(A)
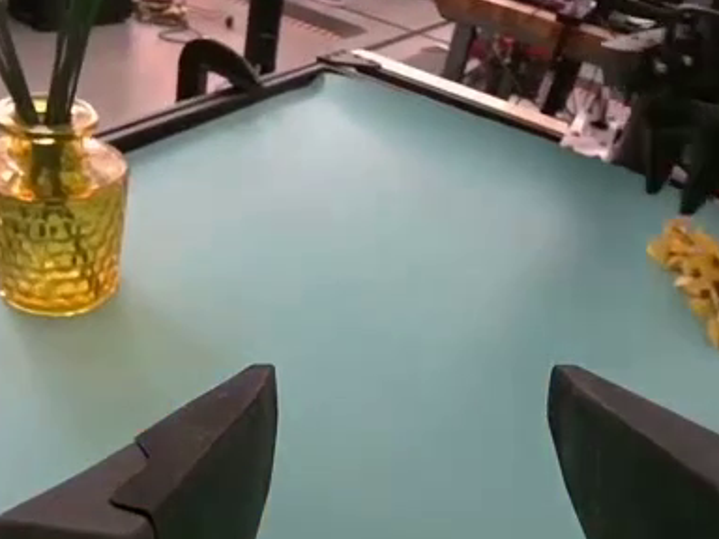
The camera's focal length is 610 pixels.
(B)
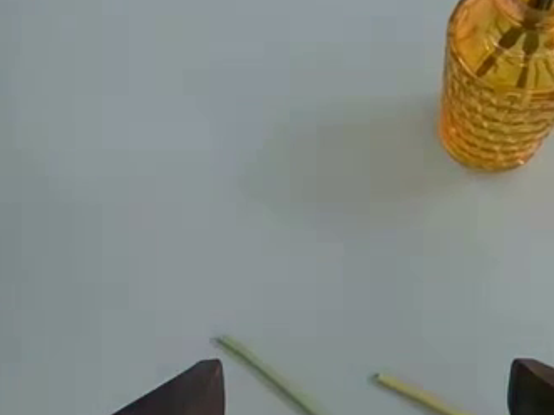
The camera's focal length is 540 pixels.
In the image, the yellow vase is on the right.
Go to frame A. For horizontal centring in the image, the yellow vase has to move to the right.
